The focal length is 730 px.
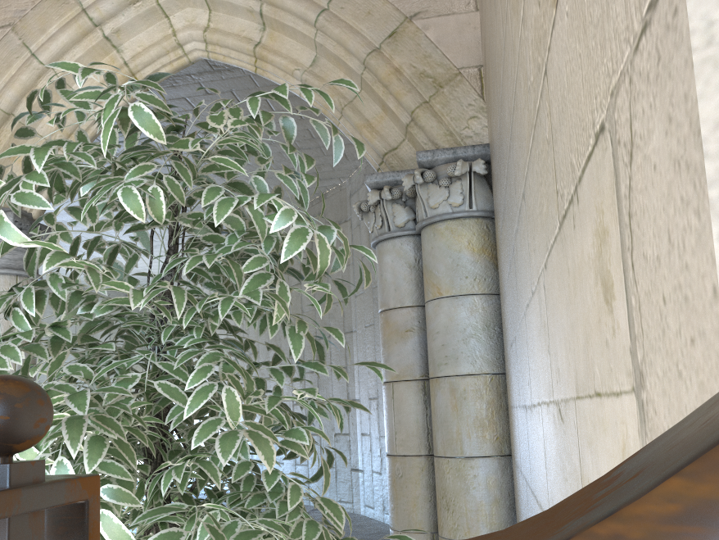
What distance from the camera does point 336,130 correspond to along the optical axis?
128 centimetres

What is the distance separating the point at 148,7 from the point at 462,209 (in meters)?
1.38

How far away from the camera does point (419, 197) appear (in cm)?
223

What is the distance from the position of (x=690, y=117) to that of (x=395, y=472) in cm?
213

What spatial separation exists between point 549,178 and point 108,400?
23.7 inches

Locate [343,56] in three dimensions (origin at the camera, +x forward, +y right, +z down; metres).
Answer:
(2.46, -0.05, -0.71)

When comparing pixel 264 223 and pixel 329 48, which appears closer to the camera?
pixel 264 223

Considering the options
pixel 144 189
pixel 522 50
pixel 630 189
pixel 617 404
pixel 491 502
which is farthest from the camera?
pixel 491 502

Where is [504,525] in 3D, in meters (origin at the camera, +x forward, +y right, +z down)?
(1.99, 0.41, 0.71)

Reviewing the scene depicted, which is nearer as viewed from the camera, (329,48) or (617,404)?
(617,404)

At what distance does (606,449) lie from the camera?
420 millimetres

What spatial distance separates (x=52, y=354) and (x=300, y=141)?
18.1 ft

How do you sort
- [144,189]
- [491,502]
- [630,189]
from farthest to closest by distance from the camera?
[491,502] > [144,189] > [630,189]

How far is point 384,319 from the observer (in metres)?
2.36

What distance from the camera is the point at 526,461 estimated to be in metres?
1.27

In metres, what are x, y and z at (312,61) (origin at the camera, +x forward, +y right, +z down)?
(2.58, -0.17, -0.72)

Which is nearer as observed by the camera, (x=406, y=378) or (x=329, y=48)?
(x=406, y=378)

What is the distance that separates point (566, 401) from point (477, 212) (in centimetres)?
158

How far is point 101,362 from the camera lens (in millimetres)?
1018

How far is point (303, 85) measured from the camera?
1.24 metres

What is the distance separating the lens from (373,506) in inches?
259

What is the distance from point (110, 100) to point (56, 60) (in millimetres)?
1844

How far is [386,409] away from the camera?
2.31 metres
